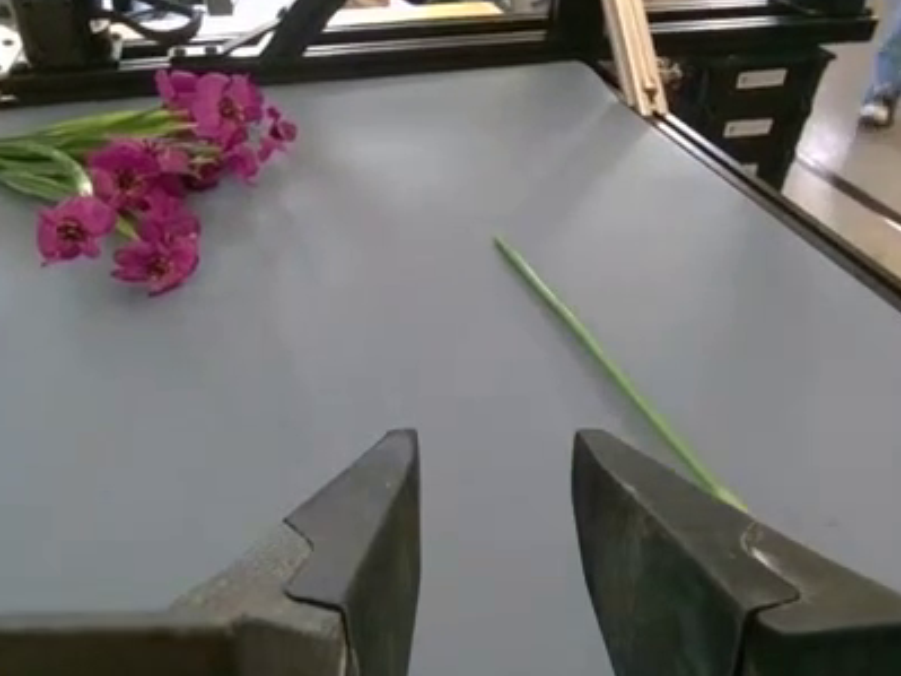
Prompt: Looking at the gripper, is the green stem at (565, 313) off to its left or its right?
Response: Right

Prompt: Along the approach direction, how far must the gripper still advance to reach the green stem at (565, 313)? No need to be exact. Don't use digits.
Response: Eight inches

